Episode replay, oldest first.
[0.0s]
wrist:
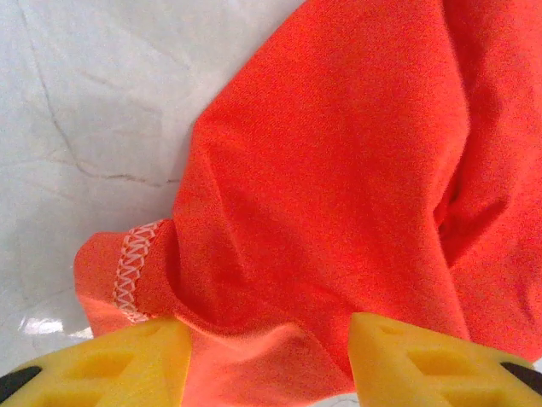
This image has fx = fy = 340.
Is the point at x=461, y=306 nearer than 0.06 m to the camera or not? no
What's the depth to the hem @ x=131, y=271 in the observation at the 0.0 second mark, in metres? Estimated at 0.088 m.
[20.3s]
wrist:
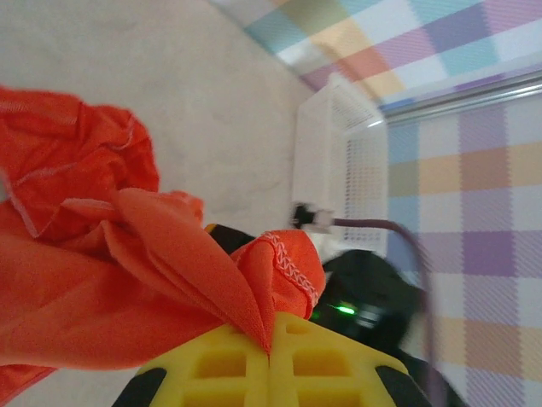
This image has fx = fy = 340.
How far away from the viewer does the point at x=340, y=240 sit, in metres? 0.765 m or so.
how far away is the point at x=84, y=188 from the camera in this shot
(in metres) Maybe 0.354 m.
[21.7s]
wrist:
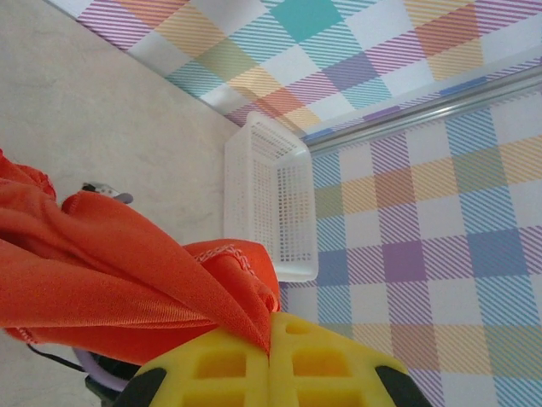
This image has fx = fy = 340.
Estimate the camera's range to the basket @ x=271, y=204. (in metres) The basket @ x=271, y=204 sits about 0.878 m away.
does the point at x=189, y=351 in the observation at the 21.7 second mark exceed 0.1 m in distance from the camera no
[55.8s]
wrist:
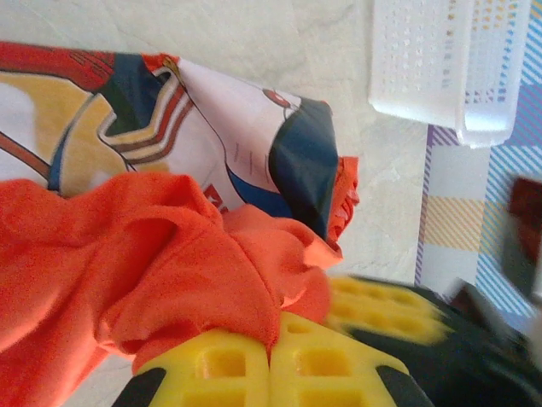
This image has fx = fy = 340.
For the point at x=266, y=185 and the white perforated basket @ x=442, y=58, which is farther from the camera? That would be the white perforated basket @ x=442, y=58.
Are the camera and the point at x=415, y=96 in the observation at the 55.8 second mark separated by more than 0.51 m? no
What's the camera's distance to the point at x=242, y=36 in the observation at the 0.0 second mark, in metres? Estimated at 0.111 m.
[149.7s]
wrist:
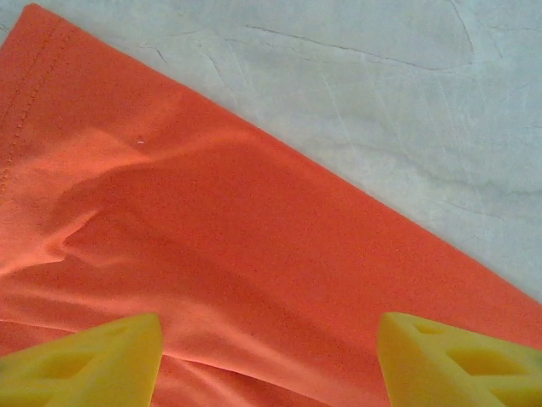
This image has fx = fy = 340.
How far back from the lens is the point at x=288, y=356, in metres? Maybe 0.182 m.
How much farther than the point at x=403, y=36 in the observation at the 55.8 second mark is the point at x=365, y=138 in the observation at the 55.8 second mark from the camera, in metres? Just about 0.062 m.
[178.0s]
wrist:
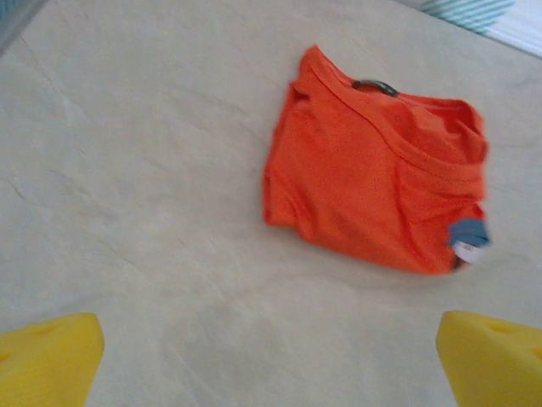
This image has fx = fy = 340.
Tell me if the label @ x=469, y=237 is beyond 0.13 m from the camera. yes
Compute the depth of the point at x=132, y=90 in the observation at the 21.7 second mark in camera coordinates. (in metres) The camera is 0.590 m from the point at x=132, y=90 in the observation at the 21.7 second mark.
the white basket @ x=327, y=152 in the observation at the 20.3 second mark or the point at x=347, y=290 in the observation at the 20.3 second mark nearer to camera The point at x=347, y=290 in the observation at the 20.3 second mark is nearer.
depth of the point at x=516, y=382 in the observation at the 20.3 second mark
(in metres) It's 0.593 m away.
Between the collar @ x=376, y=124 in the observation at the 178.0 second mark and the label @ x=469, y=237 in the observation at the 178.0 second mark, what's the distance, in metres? Looks like 0.120 m.
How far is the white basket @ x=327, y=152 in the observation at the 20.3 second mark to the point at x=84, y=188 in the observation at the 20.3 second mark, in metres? approx 0.388 m
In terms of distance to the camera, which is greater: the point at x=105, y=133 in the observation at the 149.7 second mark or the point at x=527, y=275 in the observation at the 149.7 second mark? The farther one is the point at x=527, y=275 in the observation at the 149.7 second mark.
